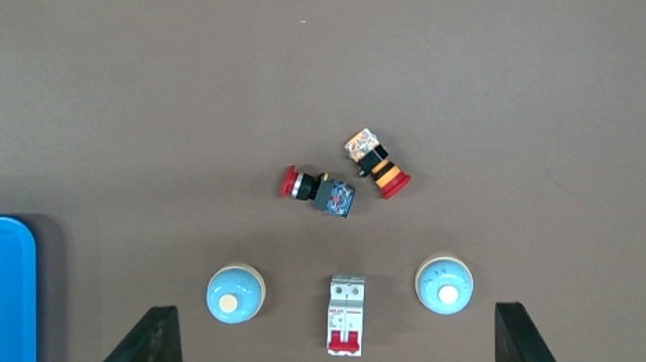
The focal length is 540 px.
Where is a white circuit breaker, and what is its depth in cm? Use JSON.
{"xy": [346, 290], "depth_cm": 56.8}
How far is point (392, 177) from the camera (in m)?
0.579
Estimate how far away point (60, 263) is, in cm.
61.0
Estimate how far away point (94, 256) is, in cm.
61.0
